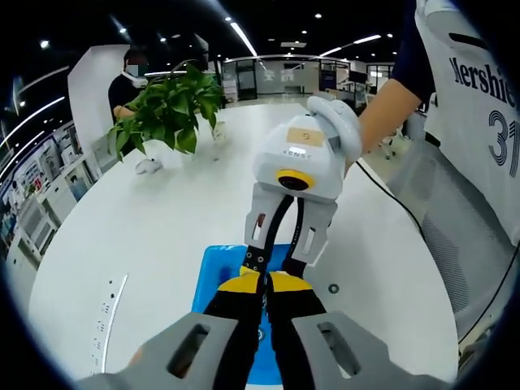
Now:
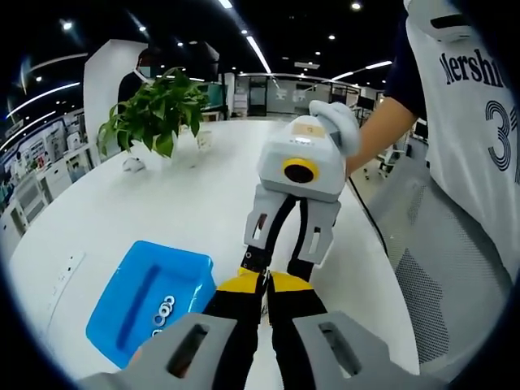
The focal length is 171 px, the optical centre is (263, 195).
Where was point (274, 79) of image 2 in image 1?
[260, 61]
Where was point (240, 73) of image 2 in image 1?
[226, 59]
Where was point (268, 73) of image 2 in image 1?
[254, 56]
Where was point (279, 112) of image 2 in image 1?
[270, 93]
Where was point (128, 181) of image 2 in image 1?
[148, 184]
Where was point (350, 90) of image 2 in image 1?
[339, 65]
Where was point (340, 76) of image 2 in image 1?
[327, 52]
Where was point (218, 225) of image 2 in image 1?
hidden
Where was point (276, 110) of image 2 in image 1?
[266, 92]
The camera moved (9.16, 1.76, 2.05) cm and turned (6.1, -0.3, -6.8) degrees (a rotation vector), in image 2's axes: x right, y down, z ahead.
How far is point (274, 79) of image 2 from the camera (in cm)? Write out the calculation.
Match in image 1: (260, 61)
Lens distortion: too large to triangulate
Depth ≈ 522.9 cm
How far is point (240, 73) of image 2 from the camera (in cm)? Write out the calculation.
Match in image 1: (226, 59)
Lens distortion: too large to triangulate
Depth ≈ 519.1 cm
